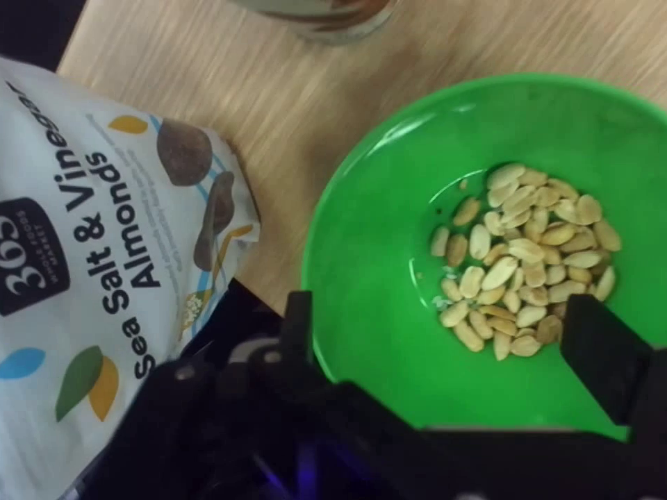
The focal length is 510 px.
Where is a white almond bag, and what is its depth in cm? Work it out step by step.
Location: (77, 243)
Edges: (81, 90), (81, 472)
Span in pixels = 472 - 90 = 382 px
True span ≈ 12.9 cm
Depth = focal length * true span / span in pixels = 510 * 12.9 / 382 = 17.2 cm
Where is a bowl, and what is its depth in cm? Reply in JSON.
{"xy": [376, 243], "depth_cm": 24.0}
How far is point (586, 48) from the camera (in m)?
0.212
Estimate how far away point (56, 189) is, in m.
0.163
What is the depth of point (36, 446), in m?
0.144
